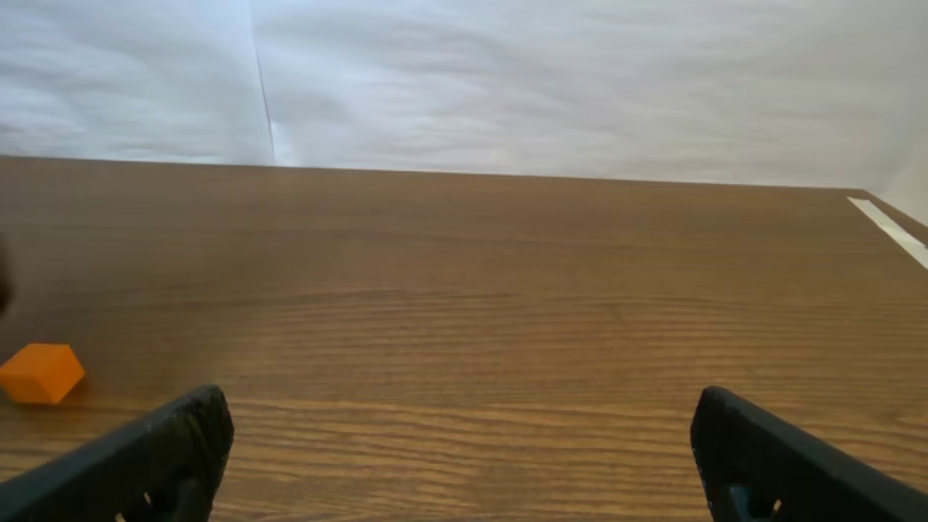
gap between jaw tips and the orange cube in meters? Return JSON. Answer: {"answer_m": 0.318}
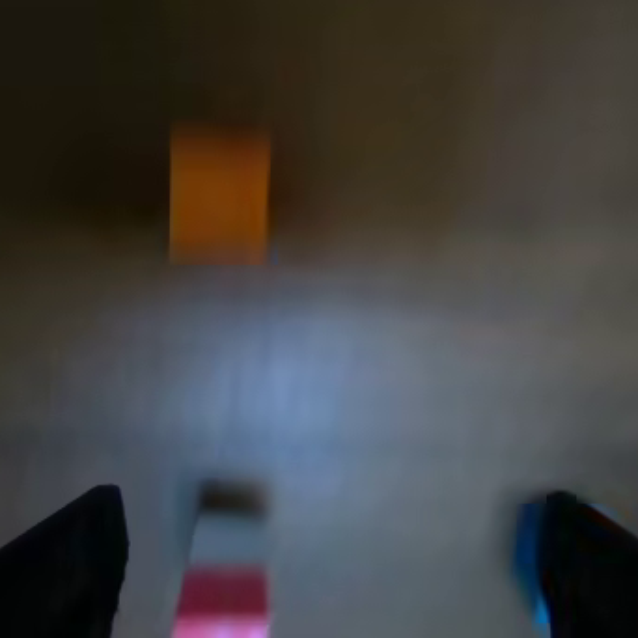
gap between jaw tips and the orange cube at (217, 191) in meters? Return JSON. Answer: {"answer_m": 0.098}
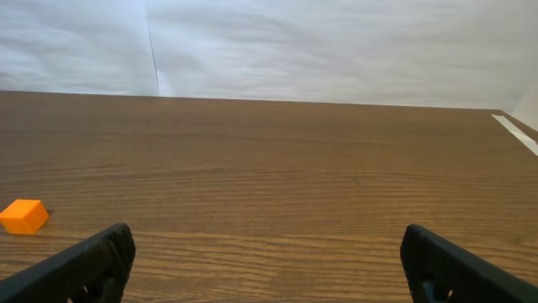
gap between jaw tips and the orange cube in meters? Return JSON. Answer: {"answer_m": 0.317}
